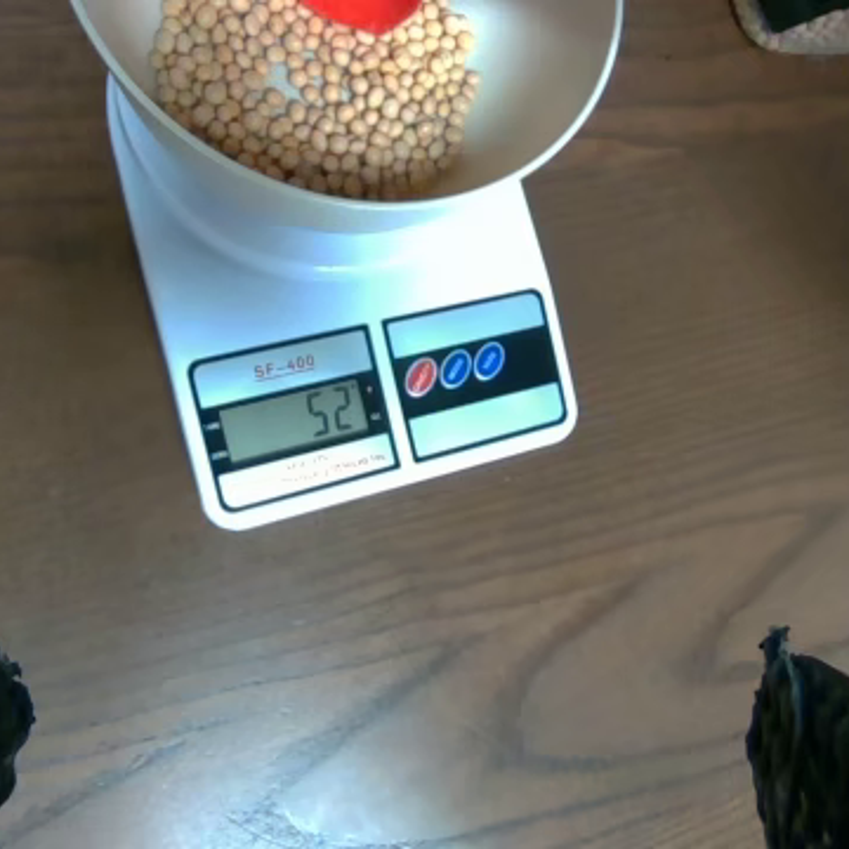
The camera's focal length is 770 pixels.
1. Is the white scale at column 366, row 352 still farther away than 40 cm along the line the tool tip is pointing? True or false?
false
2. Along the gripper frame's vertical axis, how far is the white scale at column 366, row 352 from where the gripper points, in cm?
2.9 cm down
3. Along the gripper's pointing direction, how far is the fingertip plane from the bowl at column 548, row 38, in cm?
21.6 cm
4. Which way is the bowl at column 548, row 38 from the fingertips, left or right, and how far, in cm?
5.2 cm right
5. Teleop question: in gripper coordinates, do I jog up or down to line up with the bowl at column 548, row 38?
up
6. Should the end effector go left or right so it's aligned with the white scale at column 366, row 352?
left
